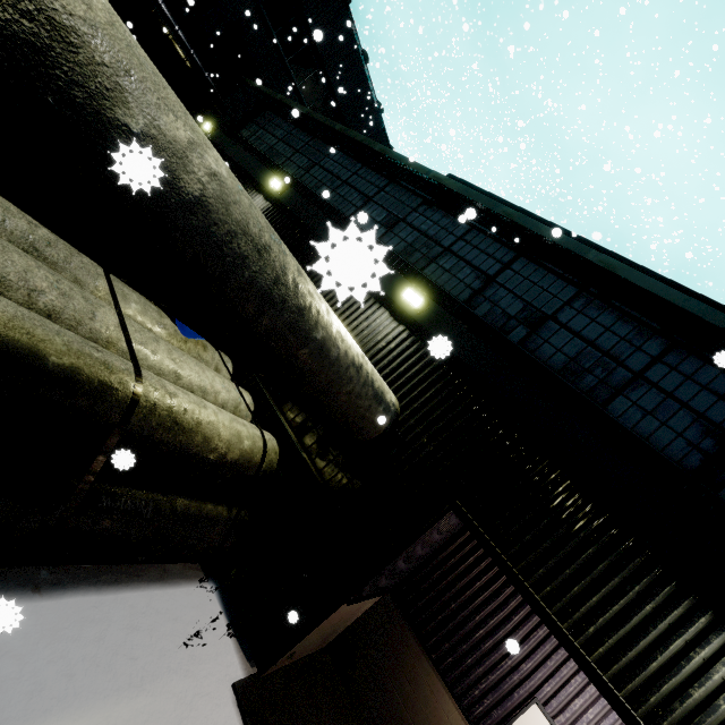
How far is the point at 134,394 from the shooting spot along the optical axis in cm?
368

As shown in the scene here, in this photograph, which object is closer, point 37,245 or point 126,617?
point 126,617

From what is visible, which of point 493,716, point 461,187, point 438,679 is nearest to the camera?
point 493,716

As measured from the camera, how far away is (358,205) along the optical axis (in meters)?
8.72

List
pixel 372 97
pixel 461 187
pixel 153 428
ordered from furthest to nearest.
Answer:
1. pixel 372 97
2. pixel 461 187
3. pixel 153 428

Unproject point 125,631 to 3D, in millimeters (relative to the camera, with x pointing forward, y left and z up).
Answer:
(3836, 2511, -2847)

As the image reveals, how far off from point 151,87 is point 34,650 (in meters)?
4.41

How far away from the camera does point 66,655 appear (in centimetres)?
326

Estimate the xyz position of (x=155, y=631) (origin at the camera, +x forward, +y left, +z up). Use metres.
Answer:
(4.12, 2.35, -3.06)

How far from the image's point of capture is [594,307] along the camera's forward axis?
18.5 ft

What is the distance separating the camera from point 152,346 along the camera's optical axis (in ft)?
15.7

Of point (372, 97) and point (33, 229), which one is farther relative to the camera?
point (372, 97)

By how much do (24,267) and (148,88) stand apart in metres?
2.86

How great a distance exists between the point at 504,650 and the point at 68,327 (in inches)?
291

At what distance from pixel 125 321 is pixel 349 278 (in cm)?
467

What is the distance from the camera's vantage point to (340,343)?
380 cm

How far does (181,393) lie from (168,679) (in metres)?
3.05

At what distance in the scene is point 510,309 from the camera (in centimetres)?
611

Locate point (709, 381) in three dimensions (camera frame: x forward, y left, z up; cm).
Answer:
(468, -449, -24)

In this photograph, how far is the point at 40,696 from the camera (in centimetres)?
293

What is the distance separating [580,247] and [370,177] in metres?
5.37

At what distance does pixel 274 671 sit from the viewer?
5.09 meters

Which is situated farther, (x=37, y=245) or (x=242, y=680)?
(x=242, y=680)
